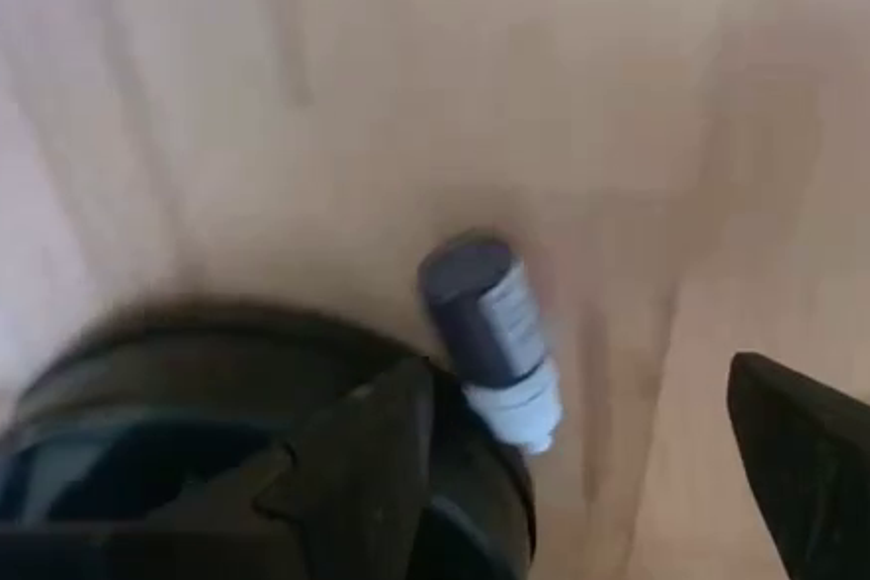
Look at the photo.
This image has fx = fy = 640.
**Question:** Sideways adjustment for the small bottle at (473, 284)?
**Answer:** Left: 0.7 inches

